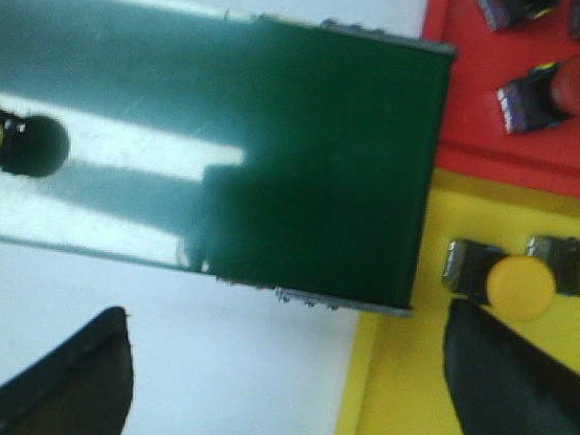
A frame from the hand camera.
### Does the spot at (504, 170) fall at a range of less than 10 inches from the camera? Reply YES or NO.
NO

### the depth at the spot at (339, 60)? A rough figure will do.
About 28 centimetres

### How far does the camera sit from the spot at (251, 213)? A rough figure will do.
About 28 centimetres

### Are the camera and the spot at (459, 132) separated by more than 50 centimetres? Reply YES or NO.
NO

